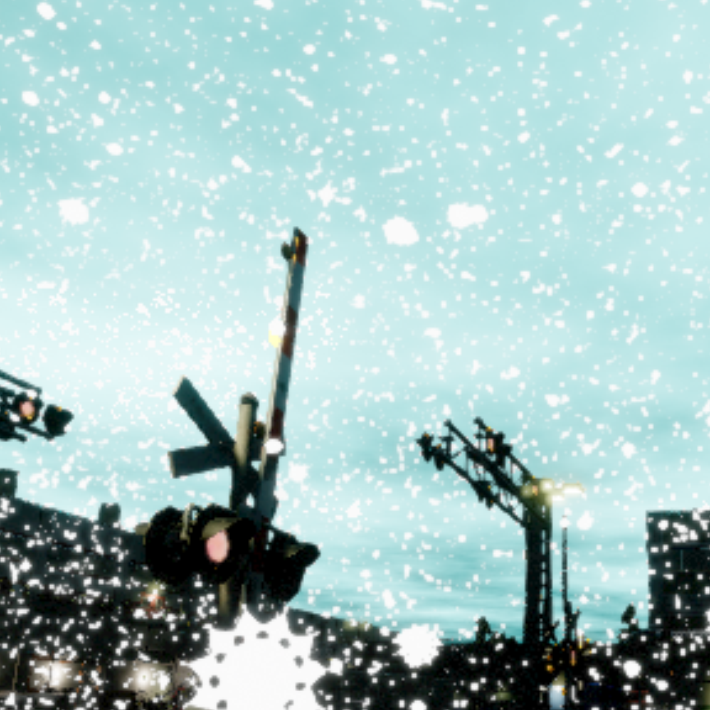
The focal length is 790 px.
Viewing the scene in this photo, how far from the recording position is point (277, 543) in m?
8.39

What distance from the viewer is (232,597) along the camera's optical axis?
7.87m

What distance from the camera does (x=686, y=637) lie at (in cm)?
4358

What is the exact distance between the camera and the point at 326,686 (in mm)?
36351

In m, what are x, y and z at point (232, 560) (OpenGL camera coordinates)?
(-1.15, -2.03, -7.68)

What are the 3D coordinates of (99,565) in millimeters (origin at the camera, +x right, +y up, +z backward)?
(-19700, -17132, -64473)

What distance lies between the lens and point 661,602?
4623cm

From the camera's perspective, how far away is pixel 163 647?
6852 centimetres

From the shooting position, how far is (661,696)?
43.8 metres

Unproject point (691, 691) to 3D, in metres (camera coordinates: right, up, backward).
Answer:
(20.80, -20.72, -43.32)

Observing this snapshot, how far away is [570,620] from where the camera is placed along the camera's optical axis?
827 inches

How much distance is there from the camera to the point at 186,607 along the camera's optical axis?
235ft
